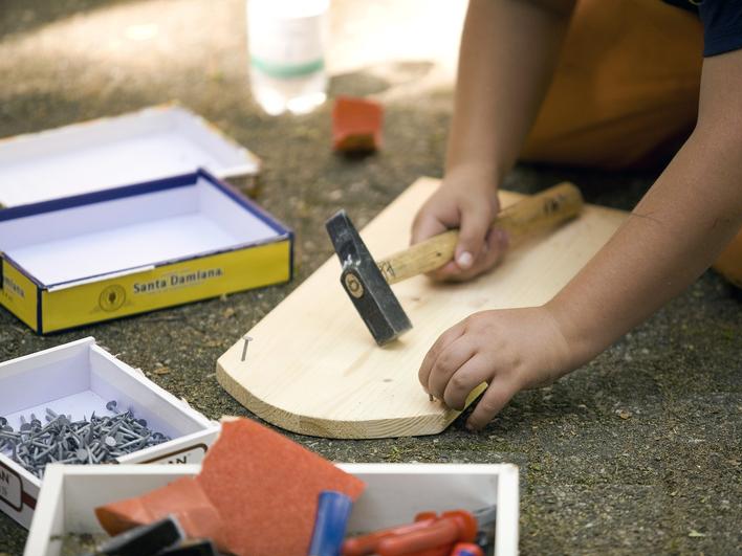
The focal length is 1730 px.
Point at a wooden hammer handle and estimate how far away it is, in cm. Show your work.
Position in the image: (505, 220)
Endpoints: (382, 272), (581, 195)
Apparent size = √((581 − 382)² + (272 − 195)²) = 213 px
Actual size ≈ 16.5 cm
Depth = focal length × actual size ÷ apparent size = 1730 × 16.5 ÷ 213 = 134.0 cm
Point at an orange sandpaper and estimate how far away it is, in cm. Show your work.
Position in the image: (165, 506)
Endpoints: (95, 509), (220, 515)
Apparent size = √((220 − 95)² + (515 − 509)²) = 125 px
Actual size ≈ 7.0 cm
Depth = focal length × actual size ÷ apparent size = 1730 × 7.0 ÷ 125 = 96.9 cm
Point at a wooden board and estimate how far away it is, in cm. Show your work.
Position in the image: (374, 379)
Endpoints: (245, 404), (623, 213)
Apparent size = √((623 − 245)² + (404 − 213)²) = 424 px
Actual size ≈ 30.0 cm
Depth = focal length × actual size ÷ apparent size = 1730 × 30.0 ÷ 424 = 122.4 cm
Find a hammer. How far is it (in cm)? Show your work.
Position in the image: (429, 256)
Endpoints: (345, 289), (580, 195)
Apparent size = √((580 − 345)² + (289 − 195)²) = 253 px
Actual size ≈ 17.9 cm
Depth = focal length × actual size ÷ apparent size = 1730 × 17.9 ÷ 253 = 122.4 cm
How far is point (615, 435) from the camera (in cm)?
117.2
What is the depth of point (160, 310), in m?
1.288
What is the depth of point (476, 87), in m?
1.347
